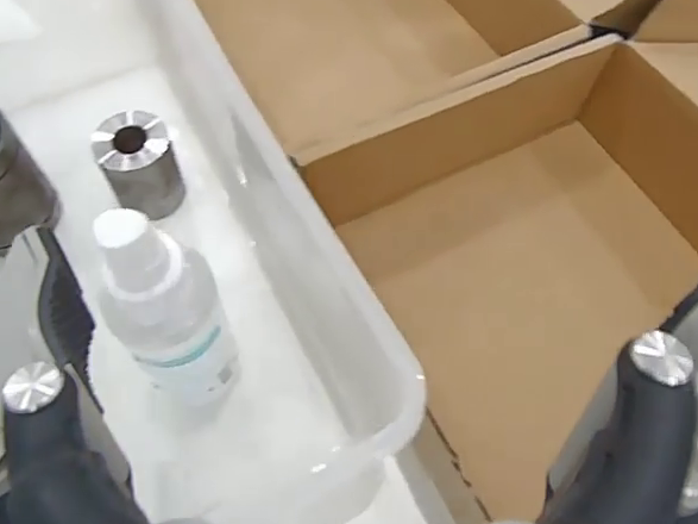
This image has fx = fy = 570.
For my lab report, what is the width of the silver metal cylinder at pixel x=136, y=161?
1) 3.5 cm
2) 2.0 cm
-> 1
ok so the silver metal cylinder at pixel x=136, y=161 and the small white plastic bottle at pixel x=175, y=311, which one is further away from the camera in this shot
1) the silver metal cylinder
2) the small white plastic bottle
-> 1
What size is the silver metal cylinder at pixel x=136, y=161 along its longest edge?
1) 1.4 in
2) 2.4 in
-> 2
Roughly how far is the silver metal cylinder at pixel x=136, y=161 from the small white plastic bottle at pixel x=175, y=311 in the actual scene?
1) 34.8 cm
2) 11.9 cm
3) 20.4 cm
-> 2
